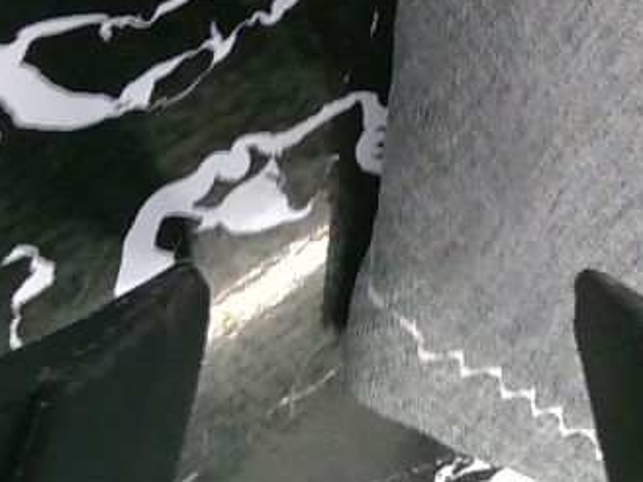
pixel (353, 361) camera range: 18 cm
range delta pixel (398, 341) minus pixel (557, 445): -5 cm
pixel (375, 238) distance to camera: 16 cm
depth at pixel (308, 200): 16 cm
